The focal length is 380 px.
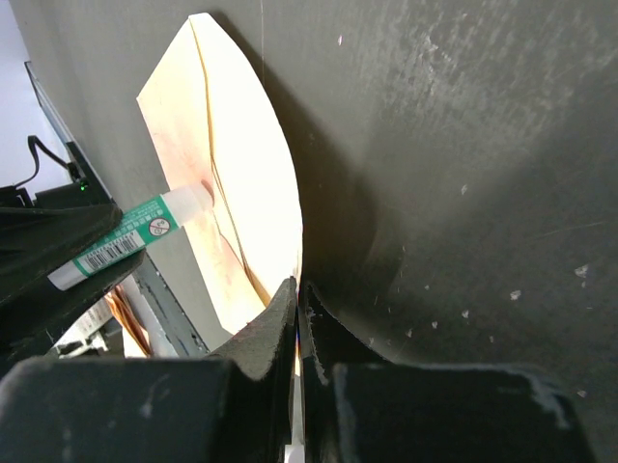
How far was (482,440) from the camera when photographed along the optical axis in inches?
1.18

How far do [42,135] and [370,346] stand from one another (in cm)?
79.3

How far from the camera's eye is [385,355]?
12.6 cm

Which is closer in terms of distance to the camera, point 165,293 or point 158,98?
point 158,98

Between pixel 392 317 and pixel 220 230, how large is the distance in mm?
114

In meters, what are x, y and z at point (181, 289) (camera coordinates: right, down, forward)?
(-0.114, 0.049, 0.336)

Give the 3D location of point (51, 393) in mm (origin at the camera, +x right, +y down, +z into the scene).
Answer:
(-22, 13, 31)

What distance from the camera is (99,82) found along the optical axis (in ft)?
0.952

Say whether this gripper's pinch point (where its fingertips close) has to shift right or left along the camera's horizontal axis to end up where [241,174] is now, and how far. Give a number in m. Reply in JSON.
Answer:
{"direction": "left", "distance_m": 0.024}

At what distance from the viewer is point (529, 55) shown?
62mm

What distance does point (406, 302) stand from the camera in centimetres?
10.9

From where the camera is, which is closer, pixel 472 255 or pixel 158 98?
pixel 472 255

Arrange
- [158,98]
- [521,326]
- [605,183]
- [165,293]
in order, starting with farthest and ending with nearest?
[165,293], [158,98], [521,326], [605,183]

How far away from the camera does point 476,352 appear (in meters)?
0.095

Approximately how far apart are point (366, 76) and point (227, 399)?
80 millimetres

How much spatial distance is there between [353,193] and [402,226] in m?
0.018

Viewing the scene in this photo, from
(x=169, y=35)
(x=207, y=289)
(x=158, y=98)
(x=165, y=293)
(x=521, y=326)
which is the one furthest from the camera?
(x=165, y=293)

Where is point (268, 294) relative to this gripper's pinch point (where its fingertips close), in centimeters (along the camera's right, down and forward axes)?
(-1.5, 0.8, 2.9)

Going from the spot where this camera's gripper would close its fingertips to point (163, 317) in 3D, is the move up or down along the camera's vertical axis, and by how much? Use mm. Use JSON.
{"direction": "down", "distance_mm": 75}

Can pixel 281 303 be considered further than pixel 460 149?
Yes

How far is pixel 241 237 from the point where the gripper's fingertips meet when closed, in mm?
45

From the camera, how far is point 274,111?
12.4cm

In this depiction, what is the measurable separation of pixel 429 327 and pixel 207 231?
14.8 cm

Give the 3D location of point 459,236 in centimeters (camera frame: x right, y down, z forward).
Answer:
(3.4, 0.0, 8.6)

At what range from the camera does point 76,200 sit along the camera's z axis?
460 mm

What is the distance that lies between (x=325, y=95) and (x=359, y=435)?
9.1cm

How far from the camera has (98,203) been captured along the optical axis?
459 mm
